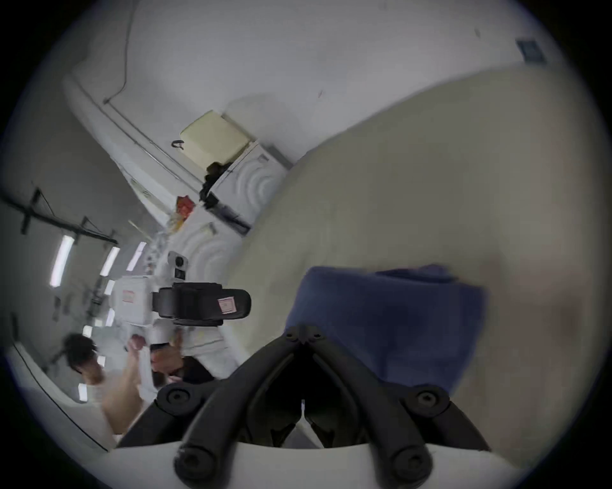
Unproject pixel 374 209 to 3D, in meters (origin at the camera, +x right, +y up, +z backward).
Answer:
(0.121, 0.063, -0.305)

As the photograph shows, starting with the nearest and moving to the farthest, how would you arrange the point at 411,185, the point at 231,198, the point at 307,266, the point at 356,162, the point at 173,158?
1. the point at 411,185
2. the point at 307,266
3. the point at 356,162
4. the point at 231,198
5. the point at 173,158

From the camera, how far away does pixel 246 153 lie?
1.141m

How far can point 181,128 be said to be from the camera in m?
1.461

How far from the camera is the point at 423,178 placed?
0.823 feet

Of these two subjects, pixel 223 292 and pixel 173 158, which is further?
pixel 173 158

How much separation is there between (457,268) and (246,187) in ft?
3.919

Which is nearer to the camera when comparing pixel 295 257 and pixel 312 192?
pixel 295 257

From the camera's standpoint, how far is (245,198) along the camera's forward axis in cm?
110.9

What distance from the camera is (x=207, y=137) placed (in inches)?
41.23

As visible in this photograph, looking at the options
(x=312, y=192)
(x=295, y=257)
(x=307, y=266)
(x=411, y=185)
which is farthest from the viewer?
(x=312, y=192)

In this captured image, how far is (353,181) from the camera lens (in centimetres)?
42.5

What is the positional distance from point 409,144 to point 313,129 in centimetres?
92.8

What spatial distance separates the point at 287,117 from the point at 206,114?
2.223 ft

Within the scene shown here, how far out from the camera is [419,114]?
1.273 feet

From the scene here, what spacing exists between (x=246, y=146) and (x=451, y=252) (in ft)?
4.900

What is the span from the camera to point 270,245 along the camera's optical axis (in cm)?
58.4

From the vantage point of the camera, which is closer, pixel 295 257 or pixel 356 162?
pixel 295 257

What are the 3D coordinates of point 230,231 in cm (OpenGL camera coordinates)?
(-46.0, 8.3, -103.9)

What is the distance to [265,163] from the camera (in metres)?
1.224

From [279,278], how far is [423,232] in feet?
1.038

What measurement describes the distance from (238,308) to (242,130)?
158.9 cm

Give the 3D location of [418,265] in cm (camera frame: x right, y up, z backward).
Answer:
(13.1, -2.5, -18.5)
